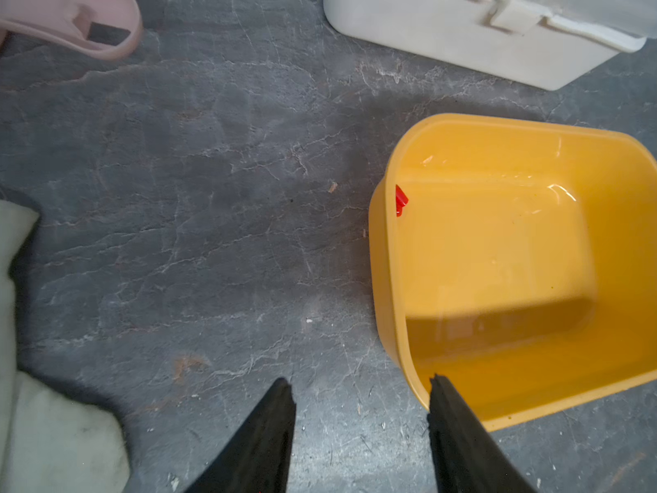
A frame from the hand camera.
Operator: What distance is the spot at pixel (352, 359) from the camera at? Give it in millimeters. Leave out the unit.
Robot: 192
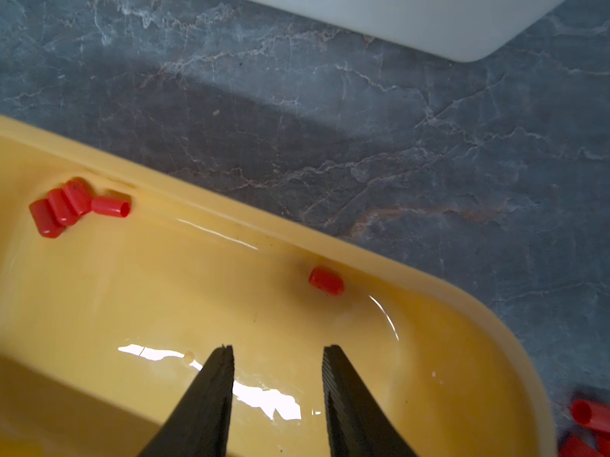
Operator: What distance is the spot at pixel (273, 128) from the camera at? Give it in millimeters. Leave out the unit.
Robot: 139
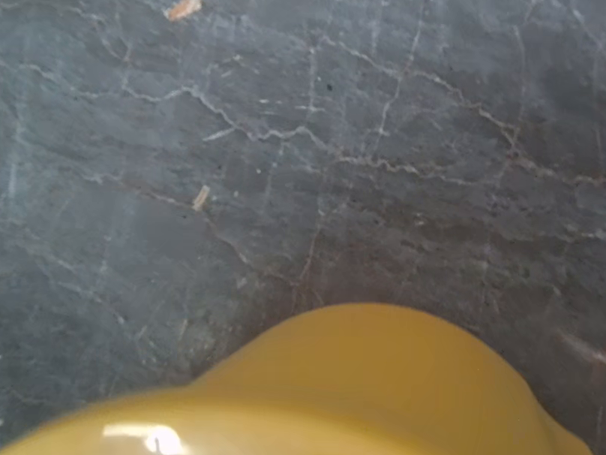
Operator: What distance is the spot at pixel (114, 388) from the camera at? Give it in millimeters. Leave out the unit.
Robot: 138
